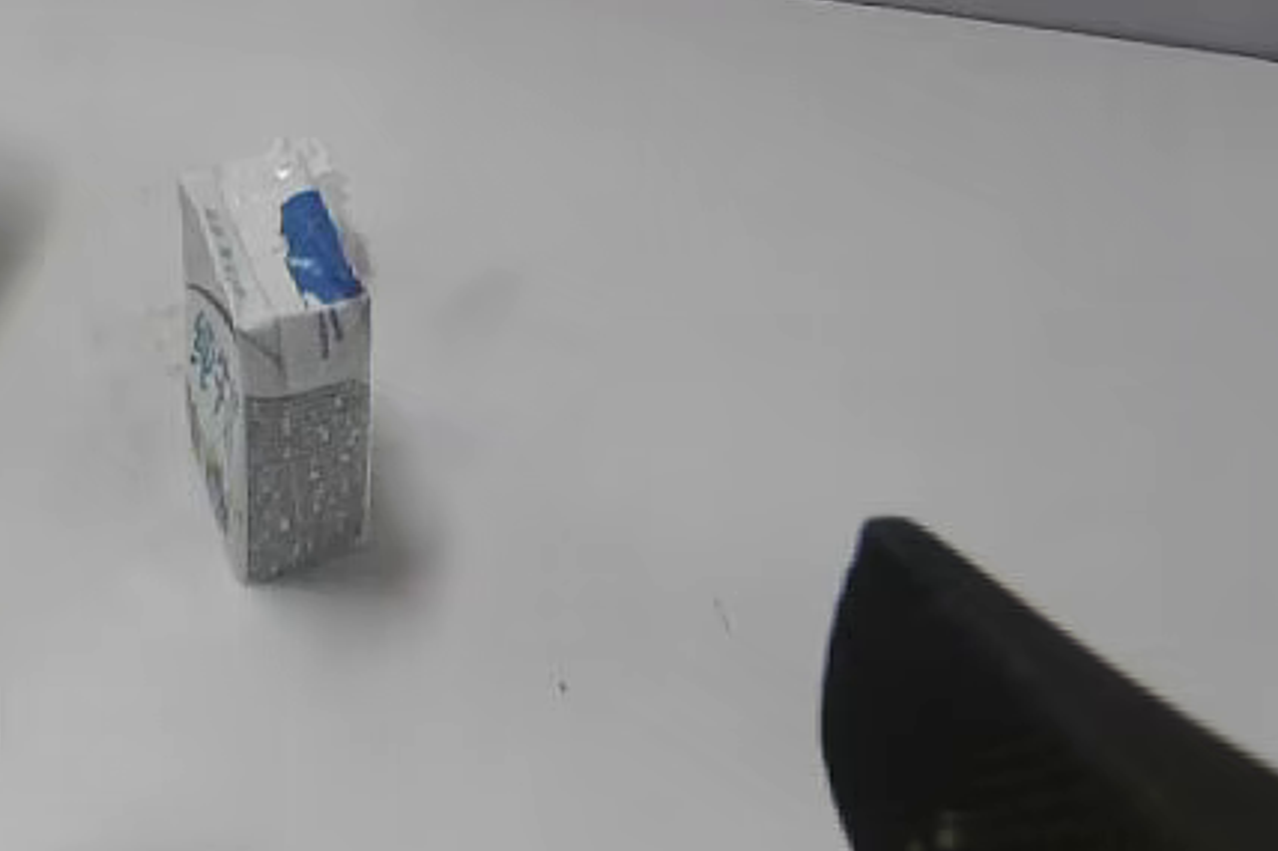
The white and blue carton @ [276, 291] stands 102 millimeters high.
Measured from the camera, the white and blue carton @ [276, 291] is 359 millimeters away.
